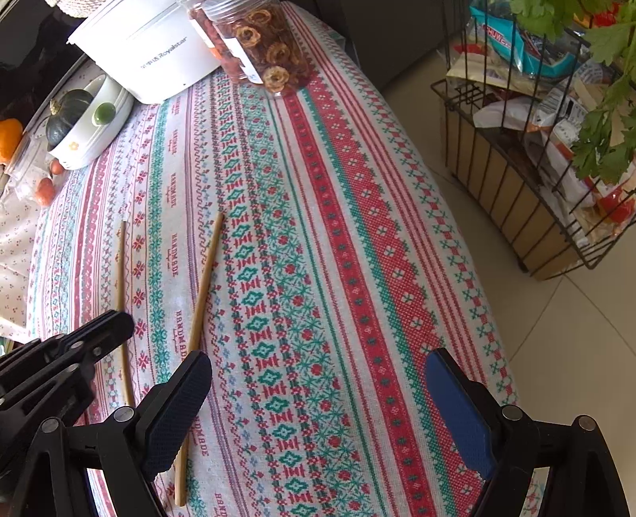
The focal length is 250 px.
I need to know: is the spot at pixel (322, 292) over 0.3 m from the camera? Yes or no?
No.

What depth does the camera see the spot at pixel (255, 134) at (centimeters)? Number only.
24.5

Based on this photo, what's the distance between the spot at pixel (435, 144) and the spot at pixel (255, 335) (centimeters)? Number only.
52.3

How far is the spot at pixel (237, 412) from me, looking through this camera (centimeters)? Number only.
17.3

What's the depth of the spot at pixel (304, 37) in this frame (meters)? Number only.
0.277

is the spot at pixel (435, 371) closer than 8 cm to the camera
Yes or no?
No.

